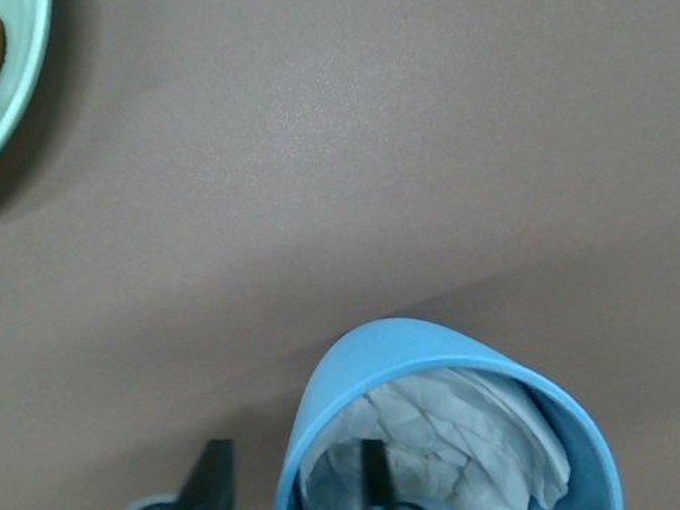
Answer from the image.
From the lens, the surface at column 503, row 245 is about 22.0 cm away.
The photo places the surface at column 167, row 144 at a depth of 21.0 cm.
The distance separating the surface at column 247, row 496 and the surface at column 167, row 144 is roughly 14.6 cm.
Relative to the camera, the surface at column 247, row 496 sits at a depth of 22.2 cm.
